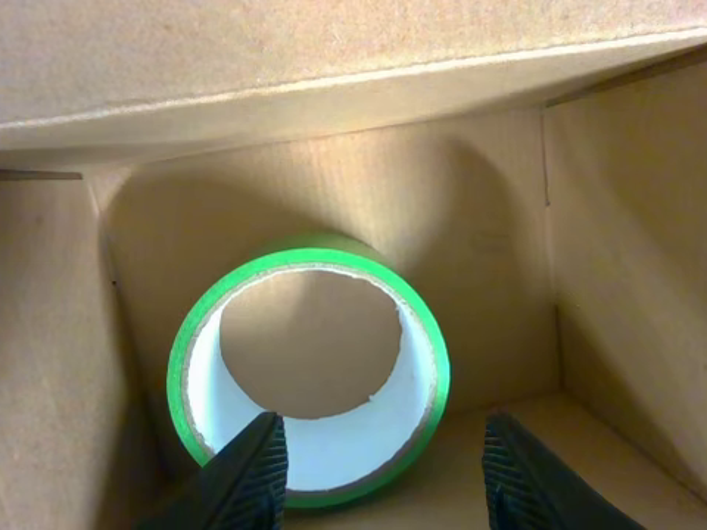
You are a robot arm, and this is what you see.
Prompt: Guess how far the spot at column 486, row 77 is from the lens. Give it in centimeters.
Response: Estimated at 11.0 centimeters.

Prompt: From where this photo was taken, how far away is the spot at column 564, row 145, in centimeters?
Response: Estimated at 17.9 centimeters.

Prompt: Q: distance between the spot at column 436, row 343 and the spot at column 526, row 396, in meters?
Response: About 0.090 meters apart.

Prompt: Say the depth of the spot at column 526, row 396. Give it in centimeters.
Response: It's roughly 21.5 centimeters from the lens.

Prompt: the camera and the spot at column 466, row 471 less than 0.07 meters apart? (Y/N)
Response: N

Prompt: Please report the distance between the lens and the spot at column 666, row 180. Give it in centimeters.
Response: Somewhere near 13.0 centimeters.

